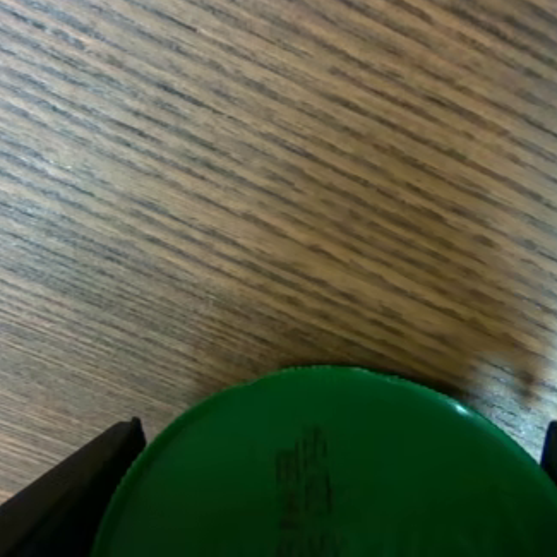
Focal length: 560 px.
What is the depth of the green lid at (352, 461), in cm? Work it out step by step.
True size ≈ 5.6 cm
Edges: (136, 461), (533, 461)
Size in the image = 533 − 136 = 397 px
Depth = focal length × true size / size in the image = 560 × 5.6 / 397 = 7.9 cm
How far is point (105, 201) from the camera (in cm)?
8.8
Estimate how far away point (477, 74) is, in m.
0.074
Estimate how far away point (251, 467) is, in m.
0.076
